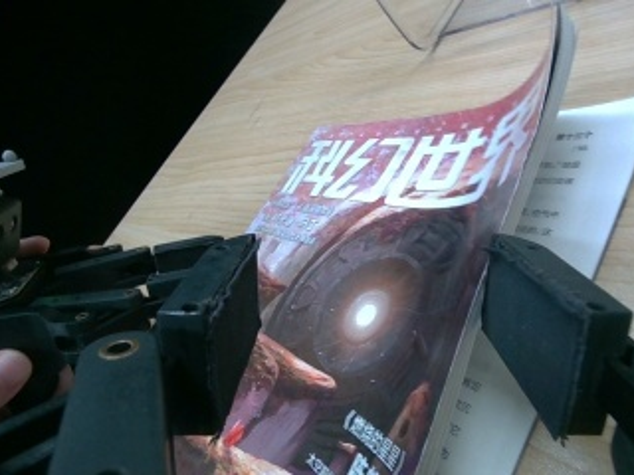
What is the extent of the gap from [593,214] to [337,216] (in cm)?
10.9

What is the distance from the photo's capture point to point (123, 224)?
47.6 centimetres

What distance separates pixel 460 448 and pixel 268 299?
11.5 cm

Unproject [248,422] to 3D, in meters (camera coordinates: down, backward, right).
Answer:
(0.072, -0.169, -0.026)

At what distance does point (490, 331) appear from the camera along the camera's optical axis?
10.1 cm

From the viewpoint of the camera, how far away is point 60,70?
634mm

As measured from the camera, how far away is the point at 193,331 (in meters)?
0.070

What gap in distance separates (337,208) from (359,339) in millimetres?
76

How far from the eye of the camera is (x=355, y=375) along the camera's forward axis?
14.7cm

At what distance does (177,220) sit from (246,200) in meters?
0.099

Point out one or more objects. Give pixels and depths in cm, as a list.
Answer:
- white inner page [579,169]: 14.1 cm
- cover [383,246]: 17.5 cm

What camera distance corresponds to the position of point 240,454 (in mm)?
161

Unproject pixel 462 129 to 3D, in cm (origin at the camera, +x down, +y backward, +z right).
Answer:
(-4.7, -18.4, 6.3)

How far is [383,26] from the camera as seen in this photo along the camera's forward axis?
1.053ft

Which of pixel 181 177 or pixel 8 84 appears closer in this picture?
pixel 181 177

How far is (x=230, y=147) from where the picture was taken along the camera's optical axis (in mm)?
387

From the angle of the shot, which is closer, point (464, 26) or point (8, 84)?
point (464, 26)

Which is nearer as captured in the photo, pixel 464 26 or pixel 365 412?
pixel 365 412
